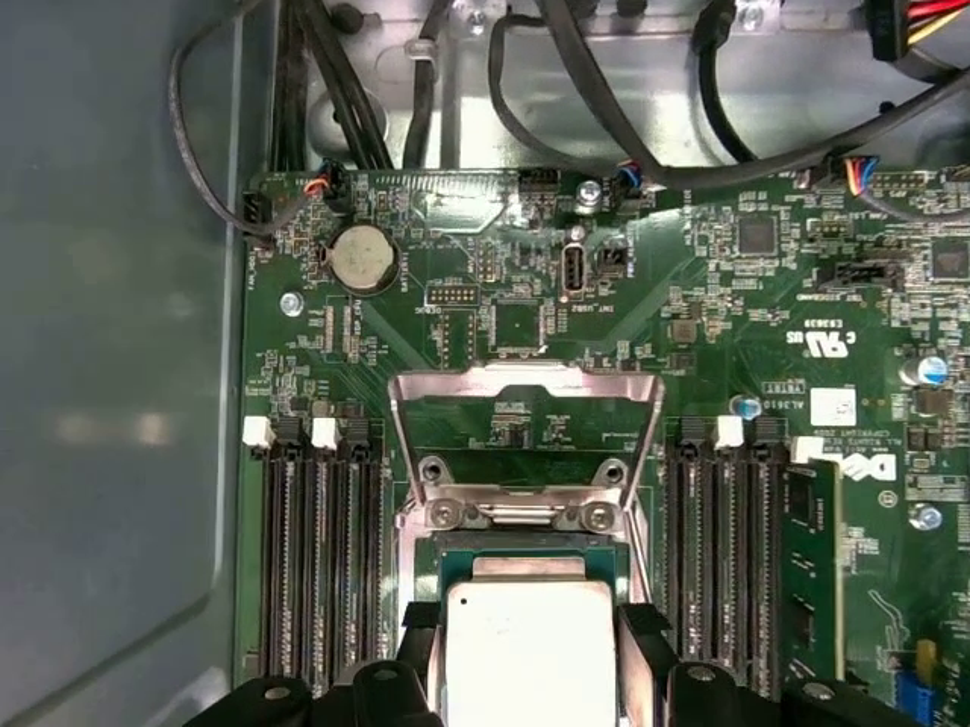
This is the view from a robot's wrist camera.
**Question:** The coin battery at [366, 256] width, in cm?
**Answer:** That'd be about 2.2 centimeters.

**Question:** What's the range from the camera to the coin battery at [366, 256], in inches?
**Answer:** Depth: 7.3 inches.

